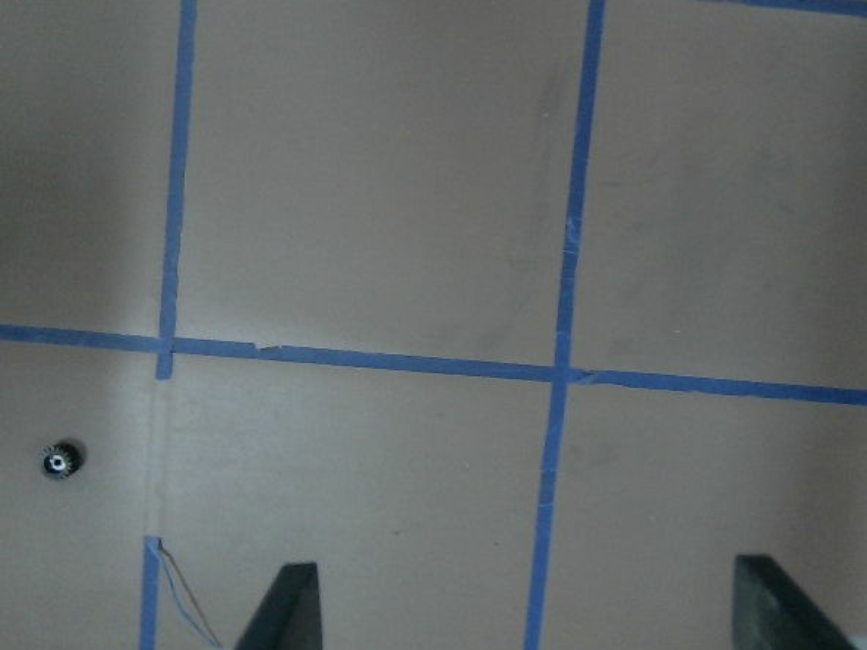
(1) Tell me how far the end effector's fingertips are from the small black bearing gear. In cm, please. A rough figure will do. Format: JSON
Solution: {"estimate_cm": 38}
